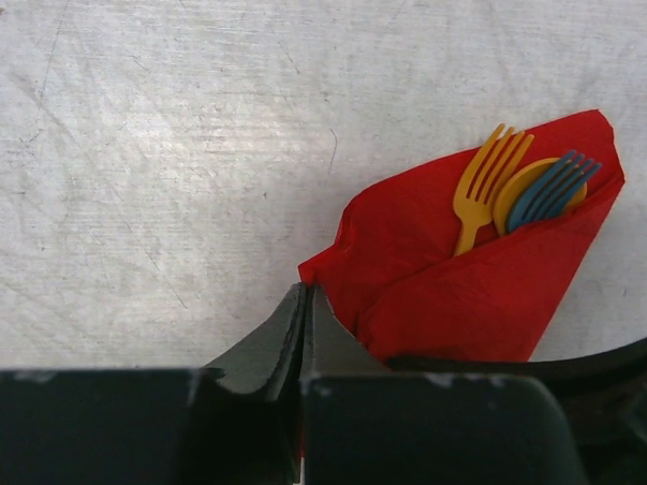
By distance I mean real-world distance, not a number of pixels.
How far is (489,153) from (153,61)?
159 mm

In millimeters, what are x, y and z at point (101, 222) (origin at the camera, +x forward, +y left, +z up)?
(195, 103, 9)

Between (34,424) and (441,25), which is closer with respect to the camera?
(34,424)

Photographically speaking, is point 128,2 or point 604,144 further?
point 604,144

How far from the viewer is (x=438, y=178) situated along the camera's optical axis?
0.656 ft

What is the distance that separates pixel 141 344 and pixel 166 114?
11.1cm

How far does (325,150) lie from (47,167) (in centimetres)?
12.7

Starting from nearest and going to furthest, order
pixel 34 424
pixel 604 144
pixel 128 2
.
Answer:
pixel 34 424 → pixel 128 2 → pixel 604 144

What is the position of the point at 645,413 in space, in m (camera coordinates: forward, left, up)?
(0.091, -0.070, -0.037)

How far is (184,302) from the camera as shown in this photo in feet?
0.669

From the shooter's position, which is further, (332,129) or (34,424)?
(332,129)

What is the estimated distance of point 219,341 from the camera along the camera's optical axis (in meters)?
0.208

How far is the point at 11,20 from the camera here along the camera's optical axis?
180 mm

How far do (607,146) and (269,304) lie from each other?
0.597 ft

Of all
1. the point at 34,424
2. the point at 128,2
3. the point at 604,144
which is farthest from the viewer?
the point at 604,144

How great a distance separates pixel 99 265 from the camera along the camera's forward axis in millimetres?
198

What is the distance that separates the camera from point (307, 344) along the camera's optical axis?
9.1cm

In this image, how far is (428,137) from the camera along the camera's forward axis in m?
0.201

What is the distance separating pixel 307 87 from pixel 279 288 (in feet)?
0.312

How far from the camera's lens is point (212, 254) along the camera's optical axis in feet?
0.661

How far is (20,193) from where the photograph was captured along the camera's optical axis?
0.627 ft

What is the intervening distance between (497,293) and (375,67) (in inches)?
4.74

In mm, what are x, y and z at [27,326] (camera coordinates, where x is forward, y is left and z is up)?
(200, 142, -40)
